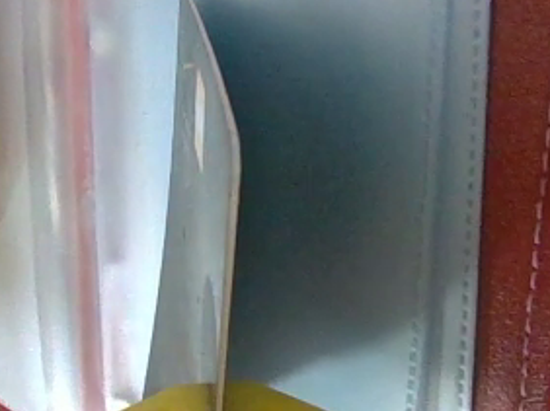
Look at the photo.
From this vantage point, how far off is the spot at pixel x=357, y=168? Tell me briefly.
About 10.6 cm.
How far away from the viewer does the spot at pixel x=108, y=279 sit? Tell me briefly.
Around 14.2 cm.
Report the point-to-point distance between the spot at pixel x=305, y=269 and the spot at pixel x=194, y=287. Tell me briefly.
Straight line: 1.7 cm.
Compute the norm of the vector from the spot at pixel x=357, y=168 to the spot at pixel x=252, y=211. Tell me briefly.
About 2.0 cm.
